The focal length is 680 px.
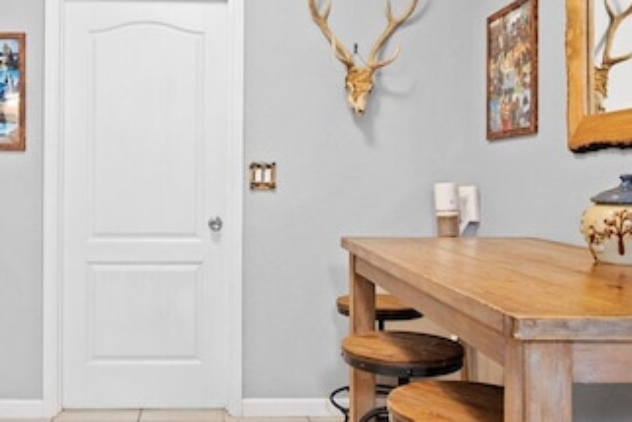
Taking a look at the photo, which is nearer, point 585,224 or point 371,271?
point 585,224

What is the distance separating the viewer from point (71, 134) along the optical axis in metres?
3.26

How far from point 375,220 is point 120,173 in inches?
50.9

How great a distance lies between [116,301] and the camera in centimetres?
337

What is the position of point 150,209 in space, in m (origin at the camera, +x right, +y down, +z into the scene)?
(-0.83, -0.01, 3.35)

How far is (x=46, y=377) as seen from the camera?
324 centimetres

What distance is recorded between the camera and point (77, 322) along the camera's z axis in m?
3.33

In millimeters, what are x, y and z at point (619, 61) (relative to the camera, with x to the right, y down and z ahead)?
(932, -469, 2249)

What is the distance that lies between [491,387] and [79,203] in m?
2.20

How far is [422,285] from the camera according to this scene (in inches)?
69.2

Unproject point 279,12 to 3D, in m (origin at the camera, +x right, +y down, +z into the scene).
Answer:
(-0.18, -0.98, 3.32)

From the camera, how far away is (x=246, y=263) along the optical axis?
337 cm

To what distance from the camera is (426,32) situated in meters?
3.46

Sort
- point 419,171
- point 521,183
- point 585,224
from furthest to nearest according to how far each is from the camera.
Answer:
point 419,171, point 521,183, point 585,224

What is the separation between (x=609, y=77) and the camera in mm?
2299

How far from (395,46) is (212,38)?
0.91 meters

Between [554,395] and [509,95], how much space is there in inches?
80.1

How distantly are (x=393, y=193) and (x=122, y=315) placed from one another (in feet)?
4.87

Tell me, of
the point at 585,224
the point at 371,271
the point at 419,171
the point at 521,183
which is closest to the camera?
the point at 585,224

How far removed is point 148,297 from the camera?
3.39 meters

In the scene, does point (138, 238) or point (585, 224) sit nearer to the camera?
point (585, 224)

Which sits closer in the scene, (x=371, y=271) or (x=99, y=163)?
(x=371, y=271)

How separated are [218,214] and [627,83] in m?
1.90
